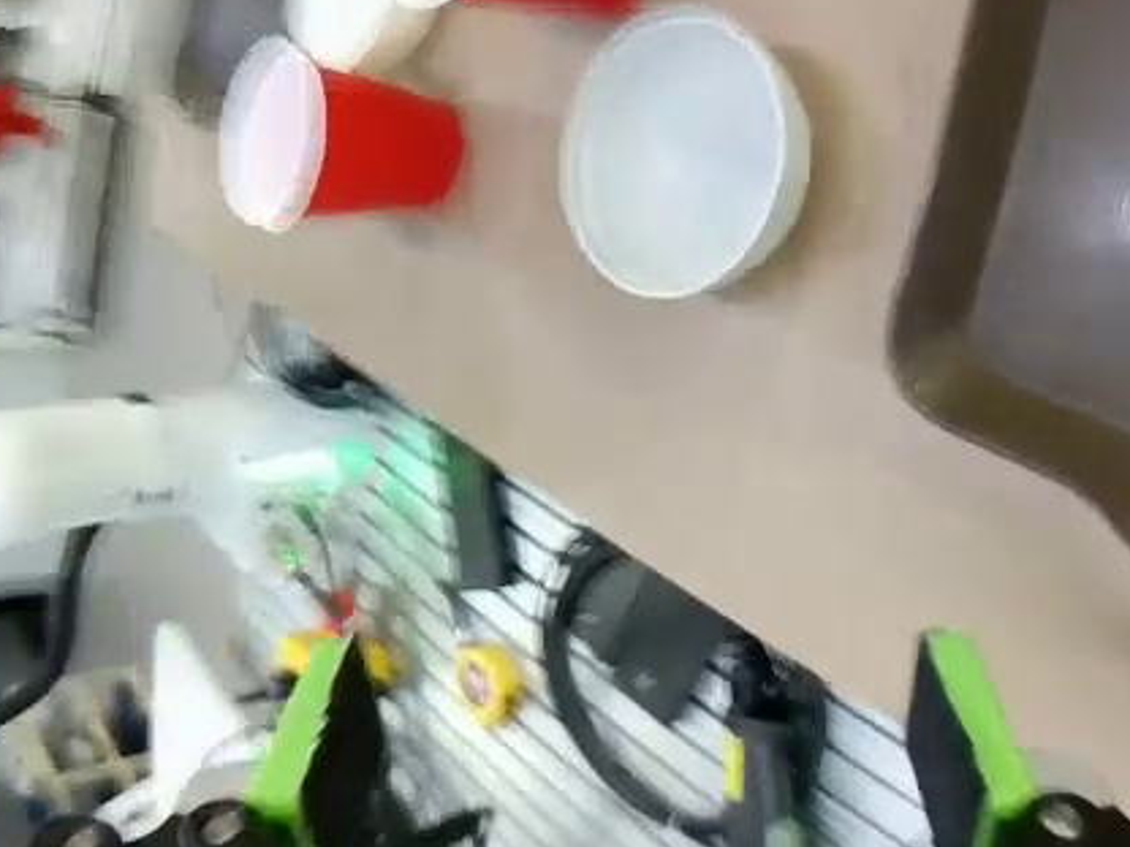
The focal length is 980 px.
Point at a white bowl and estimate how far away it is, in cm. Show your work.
Location: (688, 139)
Endpoints: (687, 9), (687, 294)
Apparent size = 294 - 9 = 285 px
Actual size ≈ 11.6 cm
Depth = focal length × actual size / apparent size = 980 × 11.6 / 285 = 39.9 cm
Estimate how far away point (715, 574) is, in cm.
42.4
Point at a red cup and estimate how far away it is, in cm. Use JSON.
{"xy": [321, 139], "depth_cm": 45.4}
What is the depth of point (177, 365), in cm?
324.5
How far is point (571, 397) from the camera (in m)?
0.48
